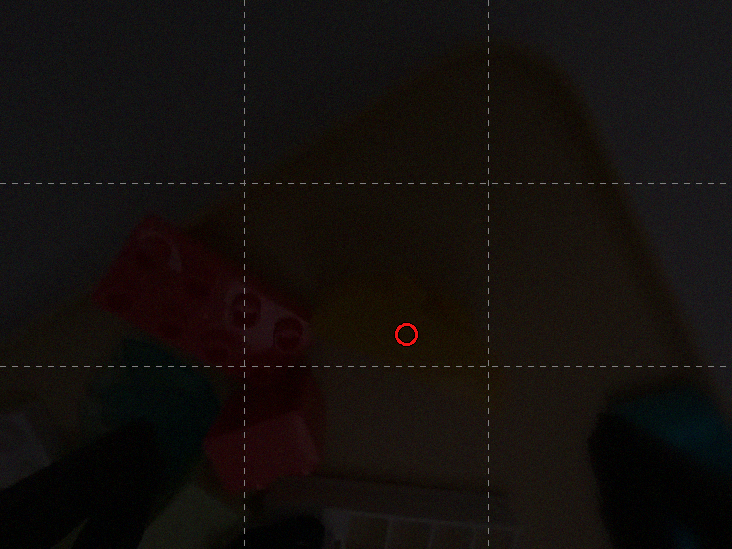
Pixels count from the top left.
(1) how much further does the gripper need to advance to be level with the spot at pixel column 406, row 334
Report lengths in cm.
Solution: The approach depth from the fingertips to the spot at pixel column 406, row 334 is about 4.4 centimeters.
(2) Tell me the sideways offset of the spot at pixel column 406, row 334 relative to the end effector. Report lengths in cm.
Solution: With respect to the gripper tips, the lateral displacement of the spot at pixel column 406, row 334 is 0.9 centimeters to the right.
